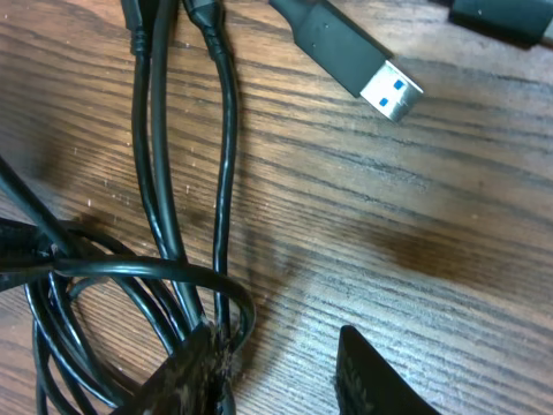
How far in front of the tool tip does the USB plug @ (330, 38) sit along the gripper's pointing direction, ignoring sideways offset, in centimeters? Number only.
4.6
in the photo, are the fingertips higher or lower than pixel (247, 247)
lower
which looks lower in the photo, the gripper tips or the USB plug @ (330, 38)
the gripper tips
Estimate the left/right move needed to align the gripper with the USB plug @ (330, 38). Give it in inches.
0.5 right
